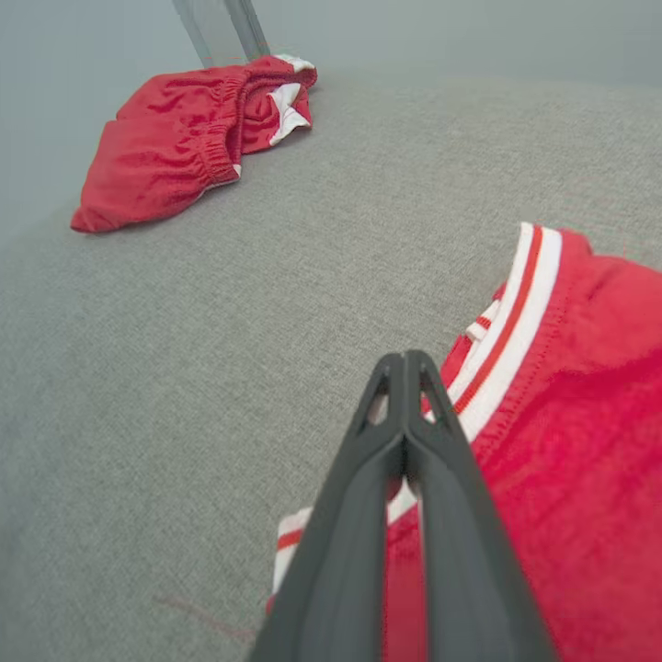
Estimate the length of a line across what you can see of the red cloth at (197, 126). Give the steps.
Real span ≈ 21.2 cm
Opposite edges: (82, 192), (309, 64)
Span in the image = √((309 - 82)² + (192 - 64)²) = 261 px
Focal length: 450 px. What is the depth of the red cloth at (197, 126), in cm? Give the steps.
Distance from the camera = focal length · real span / span in the image = 450 · 21.2 / 261 = 36.6 cm
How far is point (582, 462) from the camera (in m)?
0.130
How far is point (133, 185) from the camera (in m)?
0.295
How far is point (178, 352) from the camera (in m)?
0.222
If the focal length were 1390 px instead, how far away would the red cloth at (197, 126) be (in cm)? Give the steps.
Distance from the camera = focal length · real span / span in the image = 1390 · 21.2 / 261 = 112.9 cm
